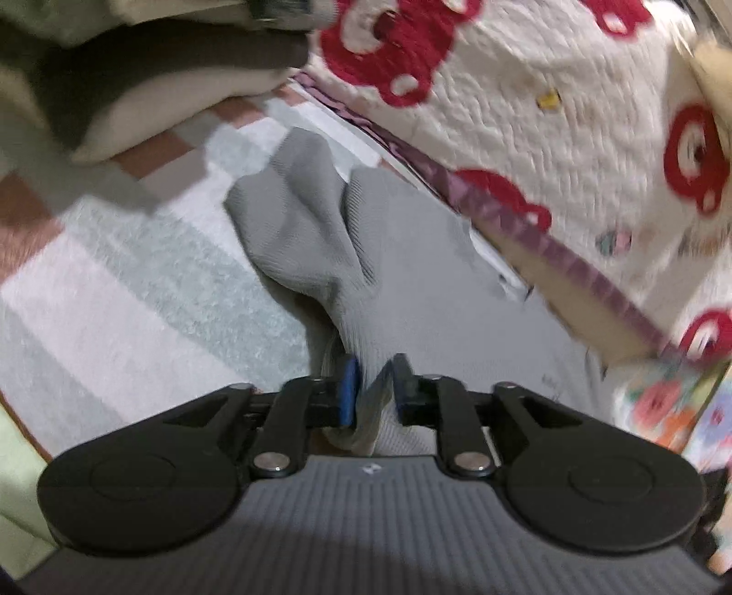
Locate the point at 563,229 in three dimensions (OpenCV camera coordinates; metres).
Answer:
(0.343, -0.095, 0.524)

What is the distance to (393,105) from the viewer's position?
472 mm

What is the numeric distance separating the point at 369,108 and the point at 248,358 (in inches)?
17.49

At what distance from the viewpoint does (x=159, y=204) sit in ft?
0.611

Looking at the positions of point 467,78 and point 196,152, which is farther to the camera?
point 467,78

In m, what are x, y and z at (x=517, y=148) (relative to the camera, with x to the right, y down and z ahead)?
(0.236, -0.213, 0.470)

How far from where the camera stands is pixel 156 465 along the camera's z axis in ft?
0.170

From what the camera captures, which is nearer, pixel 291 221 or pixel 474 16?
pixel 291 221

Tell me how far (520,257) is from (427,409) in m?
0.549

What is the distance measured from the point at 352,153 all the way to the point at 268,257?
260 millimetres

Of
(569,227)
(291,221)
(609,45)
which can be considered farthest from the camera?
(569,227)

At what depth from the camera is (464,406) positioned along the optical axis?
0.280 feet

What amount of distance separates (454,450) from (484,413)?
33 mm

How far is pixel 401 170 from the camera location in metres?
0.487

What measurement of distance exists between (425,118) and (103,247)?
0.466 metres

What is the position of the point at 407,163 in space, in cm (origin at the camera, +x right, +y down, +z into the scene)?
(6.4, -19.3, 52.5)

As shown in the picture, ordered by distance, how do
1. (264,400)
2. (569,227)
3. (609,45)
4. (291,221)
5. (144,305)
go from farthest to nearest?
(569,227) > (609,45) > (291,221) > (144,305) > (264,400)

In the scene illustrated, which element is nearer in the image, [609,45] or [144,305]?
[144,305]

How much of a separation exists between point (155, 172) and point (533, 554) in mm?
264

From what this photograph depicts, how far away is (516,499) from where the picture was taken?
4.8 cm

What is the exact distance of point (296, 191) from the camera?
0.233m

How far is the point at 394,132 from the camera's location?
499mm

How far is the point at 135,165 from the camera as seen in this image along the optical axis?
18.6cm
